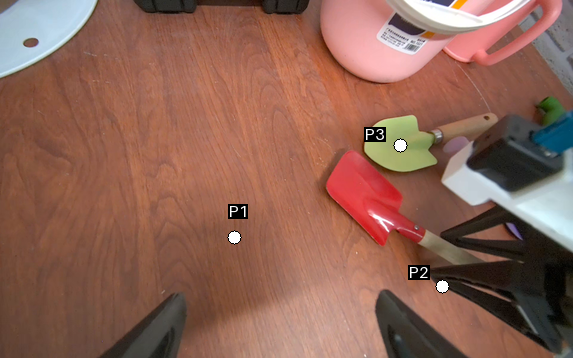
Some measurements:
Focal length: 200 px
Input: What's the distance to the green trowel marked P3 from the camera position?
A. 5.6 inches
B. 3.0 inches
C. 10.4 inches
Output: C. 10.4 inches
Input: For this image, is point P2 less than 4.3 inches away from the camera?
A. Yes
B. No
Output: B. No
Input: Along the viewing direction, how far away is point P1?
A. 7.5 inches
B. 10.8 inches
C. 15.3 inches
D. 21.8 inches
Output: A. 7.5 inches
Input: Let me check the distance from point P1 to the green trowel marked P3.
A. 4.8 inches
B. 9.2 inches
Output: B. 9.2 inches
